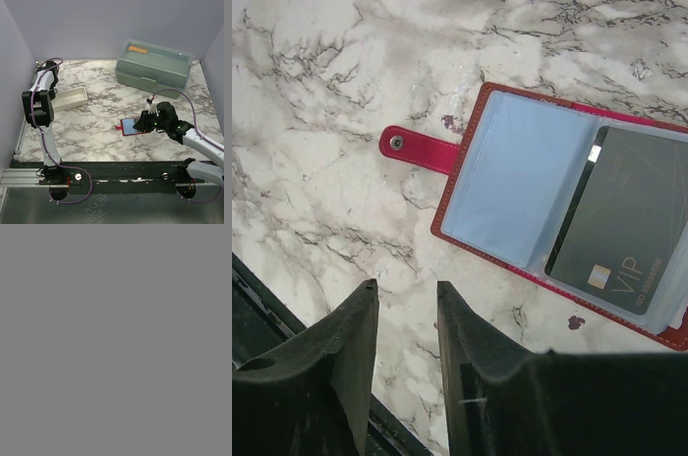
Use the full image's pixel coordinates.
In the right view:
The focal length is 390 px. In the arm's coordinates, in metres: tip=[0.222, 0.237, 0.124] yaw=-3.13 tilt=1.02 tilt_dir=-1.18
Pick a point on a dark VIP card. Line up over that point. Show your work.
Dark VIP card: at (635, 221)
Going straight down, the gripper lands at: (505, 273)
Offset right in the image ≈ 0.074 m
Offset up in the image ≈ 0.028 m
Image right, in the arm's axes = (cos(yaw), sin(yaw)) = (cos(-3.13), sin(-3.13)) = (-1.000, -0.012)
Image up, in the arm's axes = (-sin(yaw), cos(yaw)) = (0.012, -1.000)
Move = offset right * image right + offset up * image up = 0.074 * (-1.000, -0.012) + 0.028 * (0.012, -1.000) = (-0.074, -0.029) m
Target = tip + move = (0.222, 0.237) + (-0.074, -0.029) = (0.148, 0.208) m
Length of the move = sqrt((-0.074)^2 + (-0.029)^2) = 0.079 m
Lined up before the move (within 0.02 m)? 0.079 >= 0.02, so no
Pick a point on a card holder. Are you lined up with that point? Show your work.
Card holder: at (507, 188)
Going straight down, the gripper lands at: (505, 273)
Offset right in the image ≈ 0.008 m
Offset up in the image ≈ 0.052 m
Image right, in the arm's axes = (cos(yaw), sin(yaw)) = (cos(-3.13), sin(-3.13)) = (-1.000, -0.012)
Image up, in the arm's axes = (-sin(yaw), cos(yaw)) = (0.012, -1.000)
Move = offset right * image right + offset up * image up = 0.008 * (-1.000, -0.012) + 0.052 * (0.012, -1.000) = (-0.007, -0.052) m
Target = tip + move = (0.222, 0.237) + (-0.007, -0.052) = (0.215, 0.185) m
Length of the move = sqrt((-0.007)^2 + (-0.052)^2) = 0.052 m
Lined up (within 0.02 m)? 0.052 >= 0.02, so no
